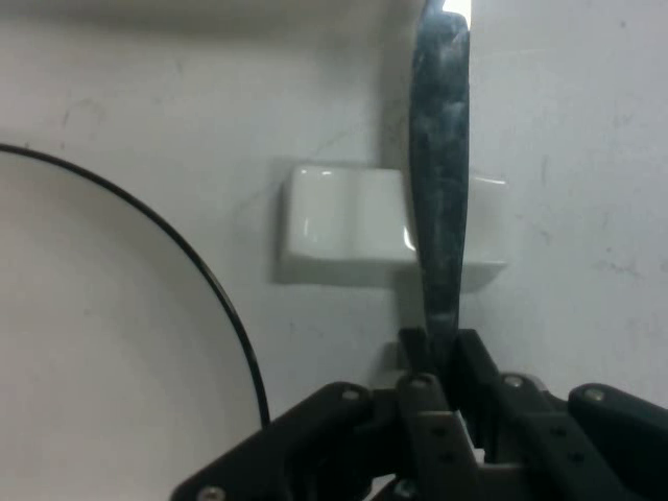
What depth does the camera see the spot at pixel (x=406, y=203) at? A rough figure will do.

21 cm

What depth does the camera see the spot at pixel (x=558, y=482) at? A rough figure will do.

10 cm

What depth does the camera see the spot at pixel (x=542, y=477) at? A rough figure will do.

10 cm

What depth does the camera see the spot at pixel (x=239, y=312) at? A rough figure will do.

21 cm

What depth does the camera see the spot at pixel (x=610, y=411) at? A rough figure will do.

13 cm

